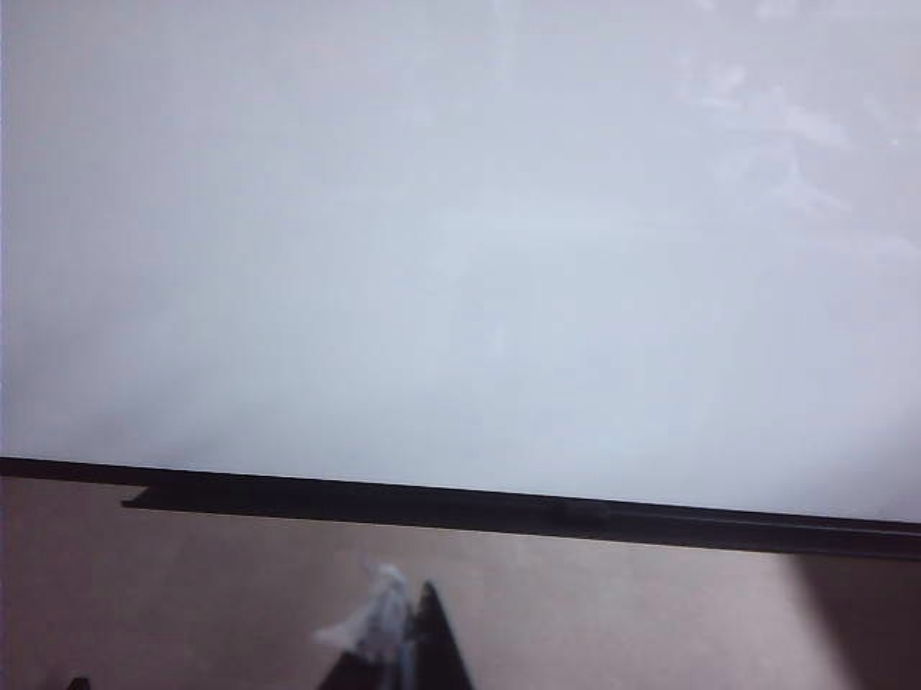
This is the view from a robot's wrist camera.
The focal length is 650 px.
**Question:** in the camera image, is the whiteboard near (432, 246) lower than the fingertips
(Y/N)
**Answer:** N

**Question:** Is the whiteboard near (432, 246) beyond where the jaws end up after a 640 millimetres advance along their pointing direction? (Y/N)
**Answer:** N

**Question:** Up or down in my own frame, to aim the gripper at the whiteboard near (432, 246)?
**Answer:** down

